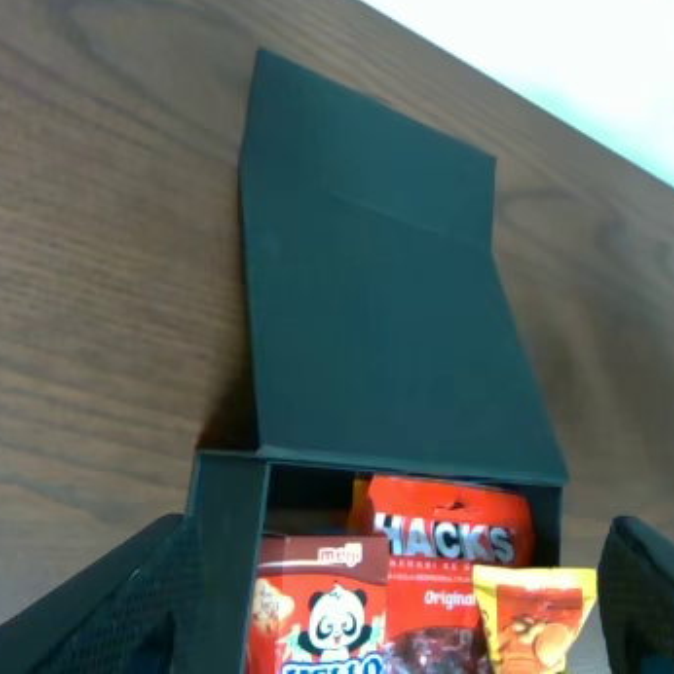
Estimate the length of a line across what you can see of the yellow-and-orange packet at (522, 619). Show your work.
Physical size ~ 5.3 cm
Edge pixels: (484, 619), (585, 619)
Size in pixels = 585 - 484 = 101 px
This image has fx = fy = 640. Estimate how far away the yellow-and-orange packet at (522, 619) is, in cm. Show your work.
Depth = focal length * physical size / size in pixels = 640 * 5.3 / 101 = 33.6 cm
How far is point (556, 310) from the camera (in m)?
0.52
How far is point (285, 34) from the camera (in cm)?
39.7
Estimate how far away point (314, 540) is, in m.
0.28
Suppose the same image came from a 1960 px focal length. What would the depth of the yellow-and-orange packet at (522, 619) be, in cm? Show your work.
Depth = focal length * physical size / size in pixels = 1960 * 5.3 / 101 = 102.9 cm
